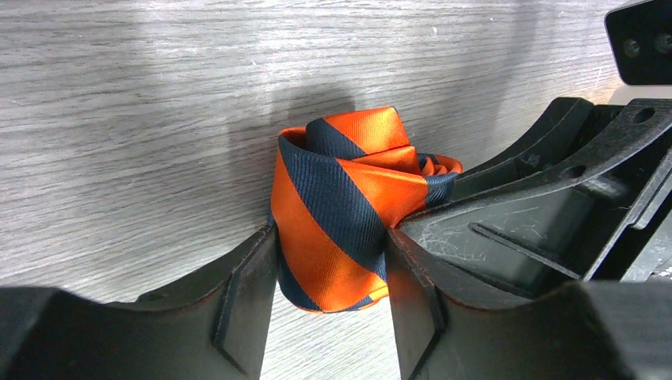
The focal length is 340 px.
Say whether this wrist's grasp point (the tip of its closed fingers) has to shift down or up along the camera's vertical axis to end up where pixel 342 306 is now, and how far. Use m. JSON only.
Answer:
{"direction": "down", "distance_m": 0.027}

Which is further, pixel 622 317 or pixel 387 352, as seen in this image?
pixel 387 352

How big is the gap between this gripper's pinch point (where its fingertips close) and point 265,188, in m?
0.034

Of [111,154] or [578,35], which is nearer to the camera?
[111,154]

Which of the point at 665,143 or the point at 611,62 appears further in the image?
the point at 611,62

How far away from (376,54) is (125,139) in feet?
0.357

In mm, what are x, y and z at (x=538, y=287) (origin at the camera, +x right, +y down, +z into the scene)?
(96, 45, 160)

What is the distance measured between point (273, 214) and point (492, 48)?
0.161 meters

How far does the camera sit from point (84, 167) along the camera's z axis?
0.111 meters

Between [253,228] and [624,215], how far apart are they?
0.153m

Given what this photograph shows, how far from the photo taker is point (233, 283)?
86mm

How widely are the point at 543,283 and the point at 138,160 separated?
180 millimetres

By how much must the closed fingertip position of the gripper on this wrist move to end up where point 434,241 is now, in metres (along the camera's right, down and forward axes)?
(0.047, 0.004, 0.004)

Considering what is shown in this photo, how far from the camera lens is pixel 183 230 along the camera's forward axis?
13.7cm

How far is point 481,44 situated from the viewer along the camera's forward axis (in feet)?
0.631

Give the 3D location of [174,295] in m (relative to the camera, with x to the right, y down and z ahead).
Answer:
(-0.034, 0.022, 0.073)

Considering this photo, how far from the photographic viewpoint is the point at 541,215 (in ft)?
0.493

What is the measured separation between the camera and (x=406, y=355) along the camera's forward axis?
0.346ft

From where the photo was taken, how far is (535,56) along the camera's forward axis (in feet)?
0.737

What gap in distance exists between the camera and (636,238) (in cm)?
14.1

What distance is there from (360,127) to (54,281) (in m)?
0.121

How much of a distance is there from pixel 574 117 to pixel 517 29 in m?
0.068

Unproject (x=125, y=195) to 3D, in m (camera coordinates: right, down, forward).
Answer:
(-0.075, 0.001, 0.121)

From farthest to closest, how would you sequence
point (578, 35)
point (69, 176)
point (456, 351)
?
1. point (578, 35)
2. point (69, 176)
3. point (456, 351)

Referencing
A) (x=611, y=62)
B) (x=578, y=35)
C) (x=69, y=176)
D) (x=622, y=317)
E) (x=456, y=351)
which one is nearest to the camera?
(x=622, y=317)

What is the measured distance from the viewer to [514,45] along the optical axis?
20.8 cm

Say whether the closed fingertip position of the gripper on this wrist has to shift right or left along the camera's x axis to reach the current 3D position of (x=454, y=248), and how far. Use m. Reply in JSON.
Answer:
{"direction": "right", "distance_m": 0.056}
